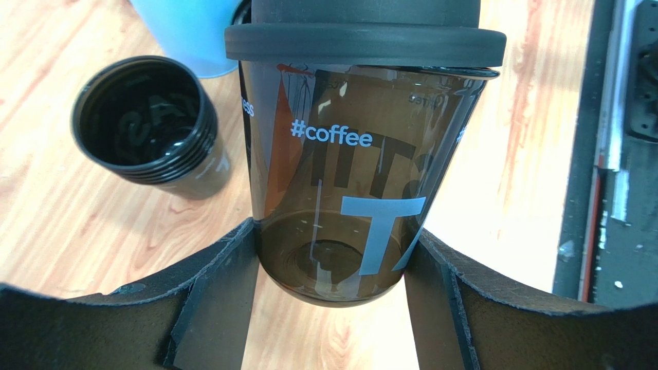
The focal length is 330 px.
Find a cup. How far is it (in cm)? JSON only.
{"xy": [145, 116], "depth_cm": 27.7}
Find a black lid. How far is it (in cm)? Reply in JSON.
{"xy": [376, 32], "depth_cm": 7.1}
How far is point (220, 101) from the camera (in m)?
0.37
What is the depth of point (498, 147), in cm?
36.0
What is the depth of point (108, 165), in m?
0.21
